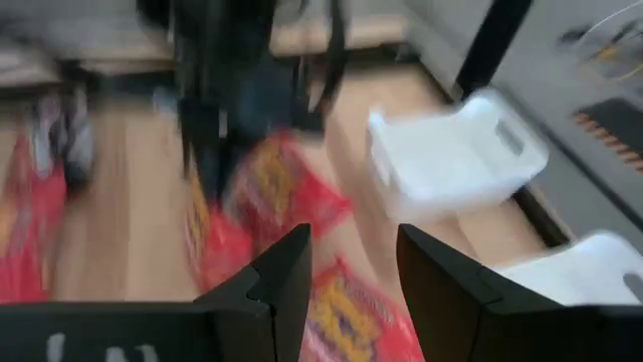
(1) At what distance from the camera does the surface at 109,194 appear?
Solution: 39.1 cm
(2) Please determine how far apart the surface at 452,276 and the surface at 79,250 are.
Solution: 40.8 cm
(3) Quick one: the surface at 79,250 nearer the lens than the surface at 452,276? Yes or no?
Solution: no
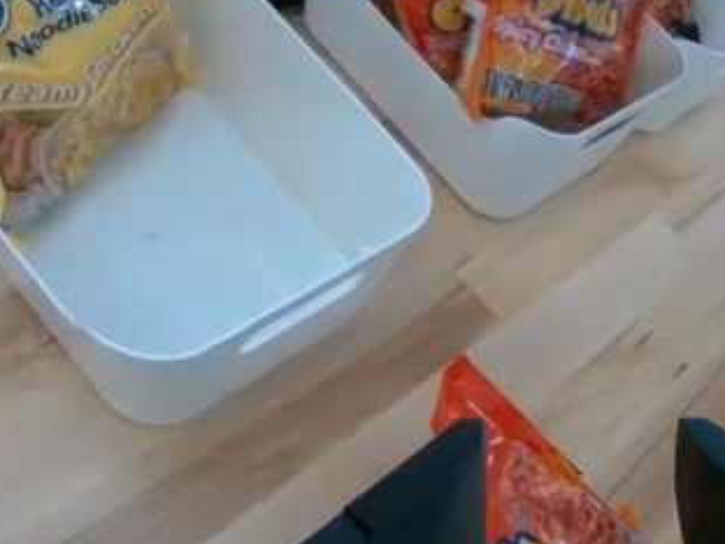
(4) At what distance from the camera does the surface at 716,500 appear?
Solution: 8.0 cm
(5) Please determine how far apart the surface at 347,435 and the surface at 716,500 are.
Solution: 26.2 cm
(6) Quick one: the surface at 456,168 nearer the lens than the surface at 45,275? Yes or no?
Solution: no
